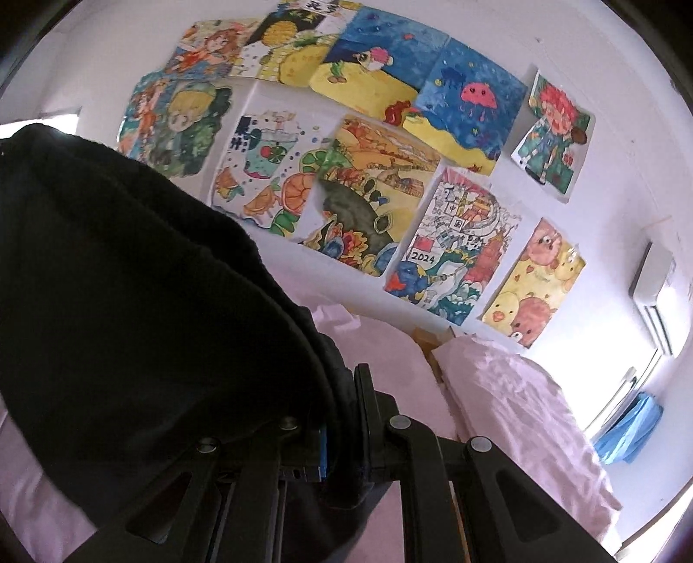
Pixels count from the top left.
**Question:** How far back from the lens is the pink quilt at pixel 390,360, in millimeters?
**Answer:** about 506 millimetres

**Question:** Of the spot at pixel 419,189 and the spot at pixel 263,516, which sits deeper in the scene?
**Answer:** the spot at pixel 419,189

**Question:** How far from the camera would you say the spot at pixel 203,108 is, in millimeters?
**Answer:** about 517 millimetres

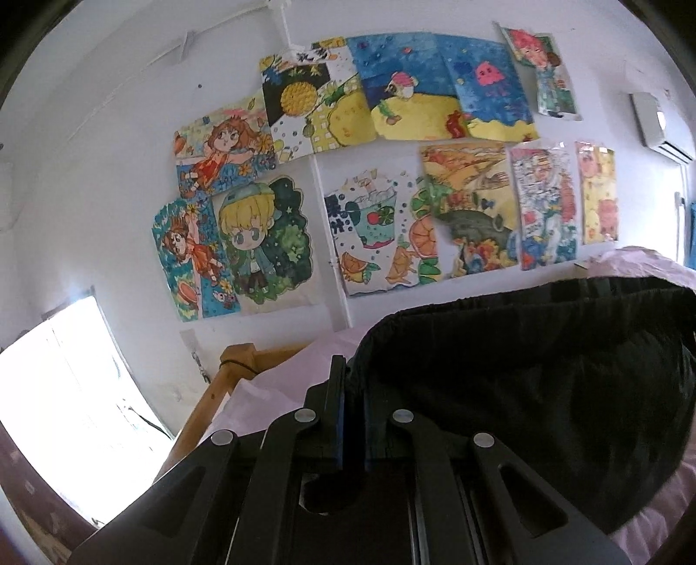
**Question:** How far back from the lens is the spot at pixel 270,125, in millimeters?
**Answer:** about 529 millimetres

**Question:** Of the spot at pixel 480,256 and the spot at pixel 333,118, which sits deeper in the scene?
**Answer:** the spot at pixel 480,256

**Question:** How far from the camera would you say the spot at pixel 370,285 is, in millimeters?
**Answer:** about 686 millimetres

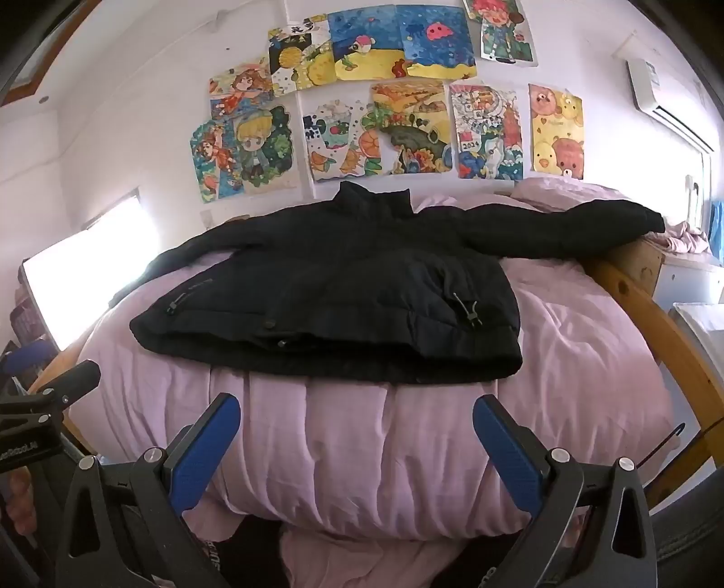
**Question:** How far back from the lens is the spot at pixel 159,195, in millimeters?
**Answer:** about 1003 millimetres

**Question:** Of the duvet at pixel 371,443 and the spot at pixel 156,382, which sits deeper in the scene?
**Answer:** the spot at pixel 156,382

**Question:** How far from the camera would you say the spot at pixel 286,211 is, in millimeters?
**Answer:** about 714 millimetres

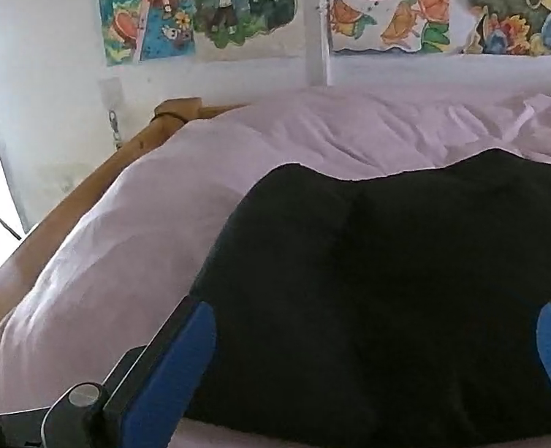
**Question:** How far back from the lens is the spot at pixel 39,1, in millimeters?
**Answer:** about 906 millimetres

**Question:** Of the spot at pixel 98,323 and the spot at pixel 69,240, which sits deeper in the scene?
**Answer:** the spot at pixel 69,240

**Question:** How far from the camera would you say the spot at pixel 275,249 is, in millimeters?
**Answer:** about 332 millimetres

